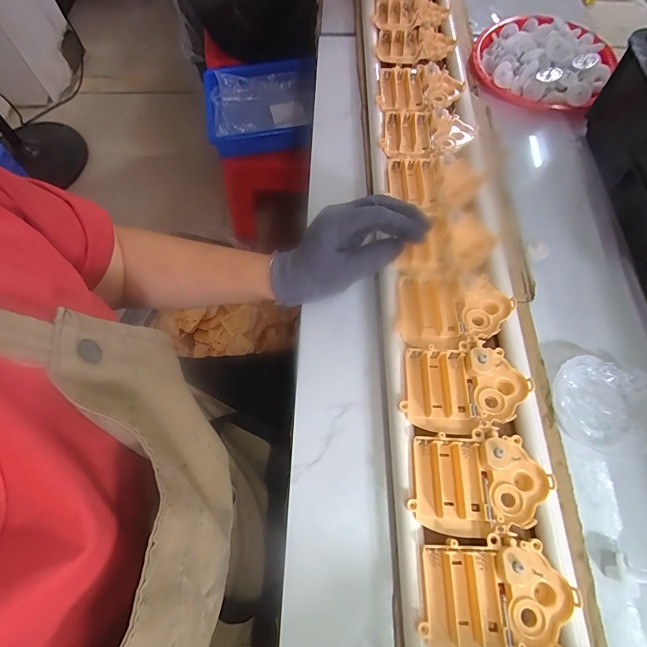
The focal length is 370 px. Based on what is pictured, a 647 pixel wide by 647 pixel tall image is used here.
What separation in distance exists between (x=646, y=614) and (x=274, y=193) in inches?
34.71

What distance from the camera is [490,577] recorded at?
255mm

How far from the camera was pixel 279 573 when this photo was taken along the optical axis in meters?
0.431

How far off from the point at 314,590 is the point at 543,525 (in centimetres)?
17.6

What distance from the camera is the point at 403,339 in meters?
0.328

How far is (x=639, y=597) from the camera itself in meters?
0.272

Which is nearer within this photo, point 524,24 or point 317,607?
point 317,607

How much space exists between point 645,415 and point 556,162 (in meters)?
0.321

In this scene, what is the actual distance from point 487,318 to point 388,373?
0.340 feet

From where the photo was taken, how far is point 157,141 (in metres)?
1.623

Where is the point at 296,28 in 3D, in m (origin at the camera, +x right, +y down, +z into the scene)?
(-0.058, -0.632, 0.816)

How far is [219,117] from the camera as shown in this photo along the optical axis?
0.856 meters

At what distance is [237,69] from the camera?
0.941m

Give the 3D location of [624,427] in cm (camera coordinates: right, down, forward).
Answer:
(25.8, 9.0, 31.9)

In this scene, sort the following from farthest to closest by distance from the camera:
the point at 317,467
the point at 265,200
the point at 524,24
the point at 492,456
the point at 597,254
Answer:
the point at 265,200
the point at 524,24
the point at 597,254
the point at 317,467
the point at 492,456

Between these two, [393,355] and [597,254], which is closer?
[393,355]

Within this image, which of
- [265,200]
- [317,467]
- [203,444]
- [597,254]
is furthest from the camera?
[265,200]

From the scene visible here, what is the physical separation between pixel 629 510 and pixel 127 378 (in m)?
0.388

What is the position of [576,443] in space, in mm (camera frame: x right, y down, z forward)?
(216, 103, 317)

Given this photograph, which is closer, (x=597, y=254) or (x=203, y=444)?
(x=203, y=444)

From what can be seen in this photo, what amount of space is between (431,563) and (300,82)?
100.3 centimetres

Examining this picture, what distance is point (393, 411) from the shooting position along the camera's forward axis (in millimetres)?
307

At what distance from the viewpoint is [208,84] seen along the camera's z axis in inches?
35.23
